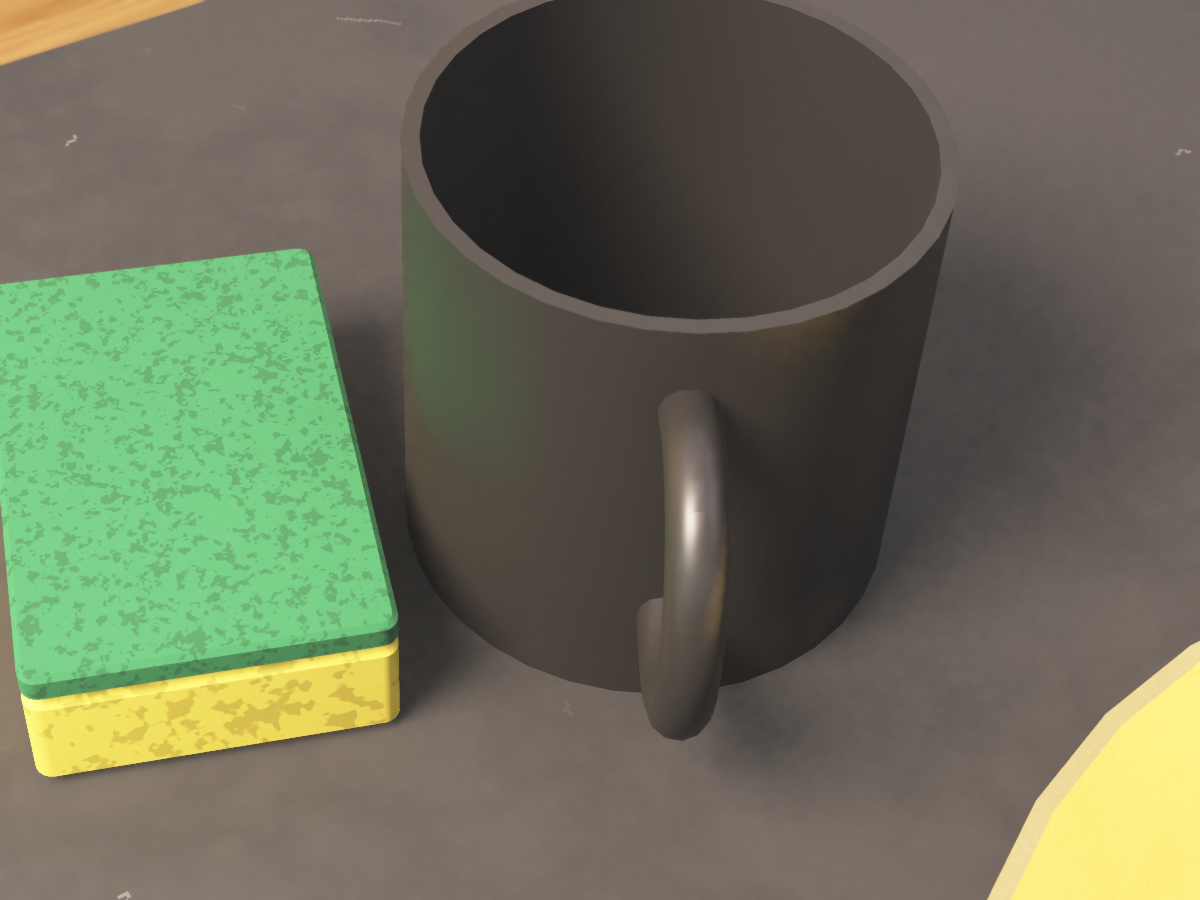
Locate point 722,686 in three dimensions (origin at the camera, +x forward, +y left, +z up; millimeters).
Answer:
(410, -22, -42)

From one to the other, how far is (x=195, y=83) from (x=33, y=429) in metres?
0.139

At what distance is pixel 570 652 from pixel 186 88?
7.31 inches

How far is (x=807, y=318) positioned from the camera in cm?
34.7

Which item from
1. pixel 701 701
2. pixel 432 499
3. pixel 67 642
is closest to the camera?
pixel 701 701

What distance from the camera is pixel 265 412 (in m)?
0.411

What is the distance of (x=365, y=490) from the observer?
1.312 ft

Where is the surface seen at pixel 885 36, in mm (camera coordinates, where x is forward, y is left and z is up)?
(545, -68, 98)

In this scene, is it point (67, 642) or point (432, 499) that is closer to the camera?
point (67, 642)

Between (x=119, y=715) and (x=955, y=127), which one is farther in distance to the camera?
(x=955, y=127)

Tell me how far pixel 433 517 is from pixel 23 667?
0.252ft

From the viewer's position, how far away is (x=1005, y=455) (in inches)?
17.82

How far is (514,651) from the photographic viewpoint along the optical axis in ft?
1.345

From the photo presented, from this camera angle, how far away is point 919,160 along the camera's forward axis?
1.278 feet

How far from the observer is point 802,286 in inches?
17.33

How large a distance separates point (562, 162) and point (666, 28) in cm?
3.3

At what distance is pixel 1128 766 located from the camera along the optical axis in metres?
0.354
